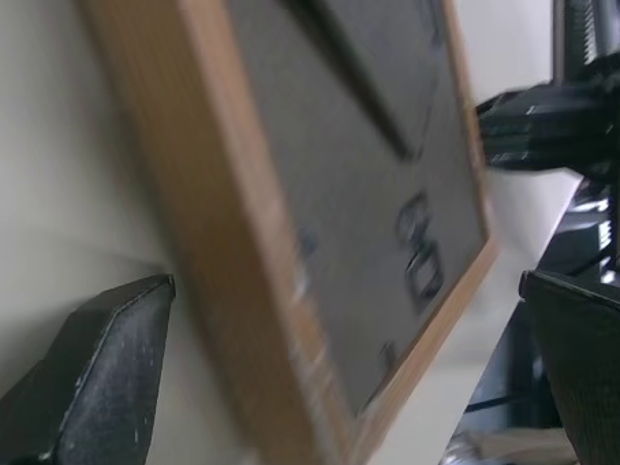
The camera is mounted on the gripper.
The surface at [261, 333] has a depth from the camera of 94 mm.
The distance from the camera to the surface at [60, 162] is 89 mm.
In camera coordinates, the surface at [276, 341] has a depth of 93 mm.
As the crow flies, the surface at [30, 160] to the surface at [276, 341] is 50 mm.
The picture puts the surface at [32, 245] at a depth of 85 mm.
The surface at [30, 159] sits 85 mm from the camera.
The camera sees the surface at [226, 350] at a depth of 101 mm.
